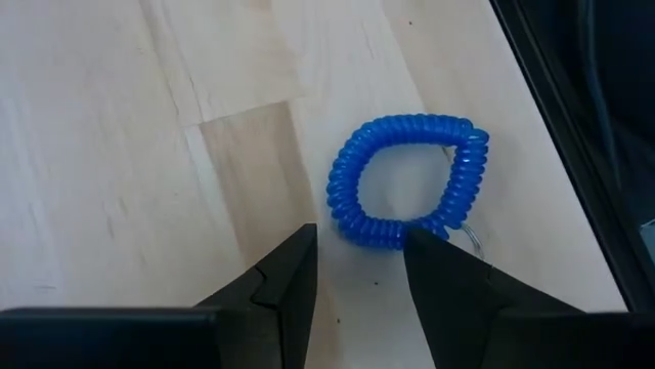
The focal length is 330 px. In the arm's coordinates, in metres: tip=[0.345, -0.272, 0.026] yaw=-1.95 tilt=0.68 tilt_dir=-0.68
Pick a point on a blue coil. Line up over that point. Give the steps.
Blue coil: pixel (422, 128)
Where the gripper would land: (360, 244)
Gap right in the image ~ 0.019 m
Gap up in the image ~ 0.039 m
Image right, in the arm's axes = (cos(yaw), sin(yaw)) = (cos(-1.95), sin(-1.95)) = (-0.370, -0.929)
Image up, in the arm's axes = (-sin(yaw), cos(yaw)) = (0.929, -0.370)
Move = gap right * image right + gap up * image up = 0.019 * (-0.370, -0.929) + 0.039 * (0.929, -0.370) = (0.029, -0.032) m
Target = tip + move = (0.345, -0.272) + (0.029, -0.032) = (0.374, -0.304) m
Length of the move = sqrt(0.029**2 + (-0.032)**2) = 0.043 m
Lined up already (within 0.02 m)? 0.043 >= 0.02, so no
